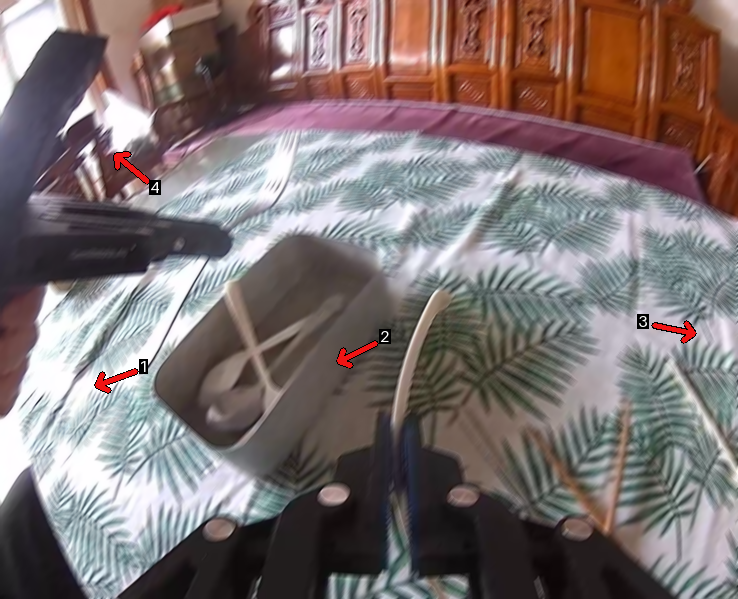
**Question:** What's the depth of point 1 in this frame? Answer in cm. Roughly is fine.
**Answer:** 34 cm.

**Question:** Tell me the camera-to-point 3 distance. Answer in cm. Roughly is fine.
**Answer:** 24 cm.

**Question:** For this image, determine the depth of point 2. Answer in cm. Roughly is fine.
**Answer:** 27 cm.

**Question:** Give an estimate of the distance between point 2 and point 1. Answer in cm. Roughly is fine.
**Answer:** 31 cm.

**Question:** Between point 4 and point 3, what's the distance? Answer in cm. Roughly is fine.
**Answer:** 218 cm.

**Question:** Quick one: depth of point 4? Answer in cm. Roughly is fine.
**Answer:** 146 cm.

